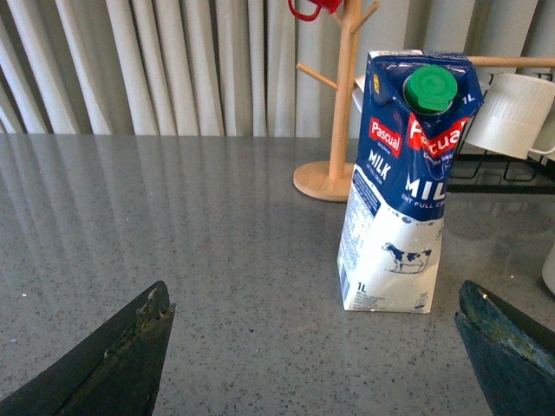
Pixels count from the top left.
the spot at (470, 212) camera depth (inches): 18.1
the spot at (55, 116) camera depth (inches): 28.5
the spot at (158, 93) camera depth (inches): 26.9
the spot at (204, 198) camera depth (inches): 19.2
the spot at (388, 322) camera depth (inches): 11.4
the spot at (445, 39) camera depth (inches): 24.4
